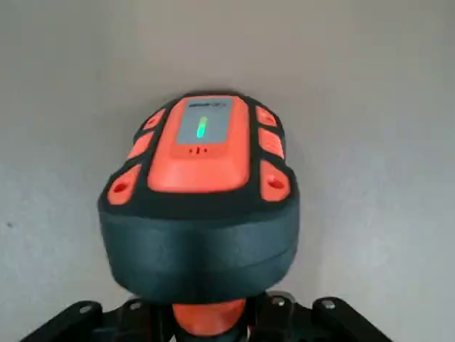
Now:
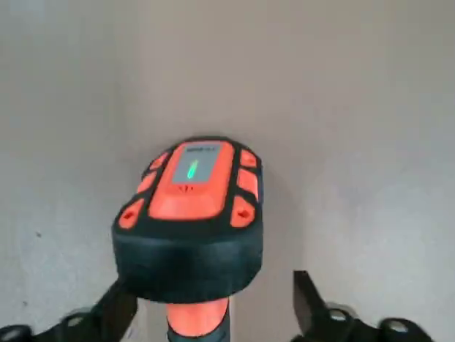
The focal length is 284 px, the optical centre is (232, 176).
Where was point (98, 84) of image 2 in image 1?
[79, 29]
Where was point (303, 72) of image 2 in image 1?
[348, 32]
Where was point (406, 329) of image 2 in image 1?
on the gripper
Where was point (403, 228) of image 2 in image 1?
[437, 224]
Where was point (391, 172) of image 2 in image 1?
[435, 161]
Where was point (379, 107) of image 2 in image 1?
[433, 82]
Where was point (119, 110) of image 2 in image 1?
[109, 66]
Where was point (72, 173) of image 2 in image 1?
[47, 145]
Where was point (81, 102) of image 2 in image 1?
[57, 51]
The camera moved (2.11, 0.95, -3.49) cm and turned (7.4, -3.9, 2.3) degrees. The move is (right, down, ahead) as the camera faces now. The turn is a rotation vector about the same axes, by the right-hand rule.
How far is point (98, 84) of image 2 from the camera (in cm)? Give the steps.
In image 1: (79, 29)
Lens distortion: small
With the camera's turn undone = (79, 29) rotated by (-7.4, 3.9, -2.3) degrees = (106, 82)
Disparity in x = 106 - 98 = 8 px, too small to triangulate
Depth by eye ≈ 19.4 cm
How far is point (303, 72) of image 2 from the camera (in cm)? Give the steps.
In image 1: (348, 32)
Lens distortion: small
With the camera's turn undone = (348, 32) rotated by (-7.4, 3.9, -2.3) degrees = (359, 67)
Disparity in x = 359 - 303 = 56 px
Pixels from centre = 359 - 232 = 127 px
Depth = (focal length × move right - pixels from centre × move ahead) / disparity = (284 × 2.11 - 127 × (-3.49)) / 56 = (599.24 - (-443.23)) / 56 = 1042.47 / 56 = 18.6 cm
